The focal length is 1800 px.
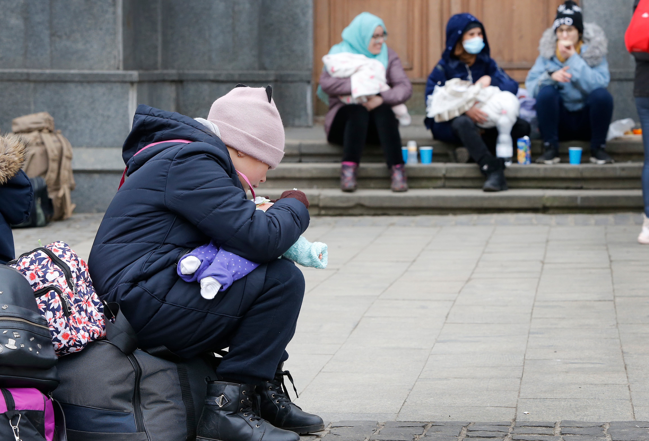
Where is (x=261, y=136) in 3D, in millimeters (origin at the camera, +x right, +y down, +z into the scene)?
(-223, -297, 6361)

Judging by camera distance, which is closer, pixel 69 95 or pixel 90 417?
pixel 90 417

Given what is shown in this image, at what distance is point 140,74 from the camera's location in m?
18.6

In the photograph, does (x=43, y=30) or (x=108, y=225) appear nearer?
(x=108, y=225)

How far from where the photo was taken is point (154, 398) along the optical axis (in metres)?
5.90

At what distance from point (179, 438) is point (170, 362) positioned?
26cm

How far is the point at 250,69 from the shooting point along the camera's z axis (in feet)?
70.5

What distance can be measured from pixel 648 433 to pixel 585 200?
1073 cm

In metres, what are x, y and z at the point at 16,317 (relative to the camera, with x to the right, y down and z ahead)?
(-0.88, 0.28, 5.17)

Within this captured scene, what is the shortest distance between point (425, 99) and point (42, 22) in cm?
405

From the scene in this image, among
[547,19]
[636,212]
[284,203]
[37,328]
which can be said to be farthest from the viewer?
[547,19]

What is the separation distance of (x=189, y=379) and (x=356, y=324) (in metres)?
3.70

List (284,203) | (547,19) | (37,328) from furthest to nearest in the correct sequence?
(547,19)
(284,203)
(37,328)

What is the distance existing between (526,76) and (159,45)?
418 centimetres

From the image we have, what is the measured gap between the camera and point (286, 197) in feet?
20.9

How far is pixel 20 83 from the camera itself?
59.8 feet

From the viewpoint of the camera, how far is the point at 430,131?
18720 mm

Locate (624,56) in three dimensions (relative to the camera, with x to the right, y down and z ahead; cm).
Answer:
(341, -186, 2050)

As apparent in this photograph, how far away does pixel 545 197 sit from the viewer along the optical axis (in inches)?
666

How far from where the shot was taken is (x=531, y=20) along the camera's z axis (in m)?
21.7

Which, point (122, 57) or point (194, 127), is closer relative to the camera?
point (194, 127)

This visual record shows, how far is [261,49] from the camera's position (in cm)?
2204

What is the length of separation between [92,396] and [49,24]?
12.9 meters
